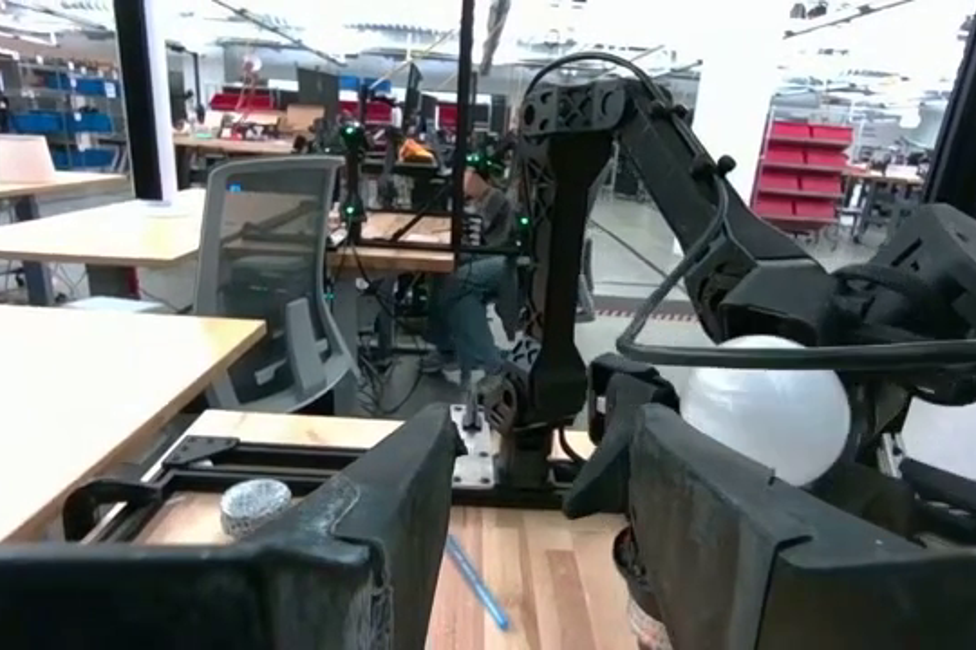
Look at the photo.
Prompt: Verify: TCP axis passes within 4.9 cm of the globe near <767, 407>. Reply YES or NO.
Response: NO

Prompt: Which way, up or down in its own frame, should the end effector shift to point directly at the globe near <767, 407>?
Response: down

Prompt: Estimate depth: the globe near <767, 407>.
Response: approx. 23.3 cm

